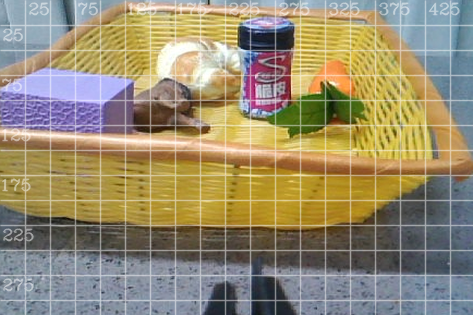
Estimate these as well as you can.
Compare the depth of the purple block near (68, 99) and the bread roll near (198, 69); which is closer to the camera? the purple block
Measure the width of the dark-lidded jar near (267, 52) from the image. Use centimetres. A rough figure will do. 4 cm
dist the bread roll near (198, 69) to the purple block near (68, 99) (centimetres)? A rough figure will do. 20 cm
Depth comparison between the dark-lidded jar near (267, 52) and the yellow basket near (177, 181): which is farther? the dark-lidded jar
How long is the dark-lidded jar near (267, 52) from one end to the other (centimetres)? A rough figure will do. 8 cm
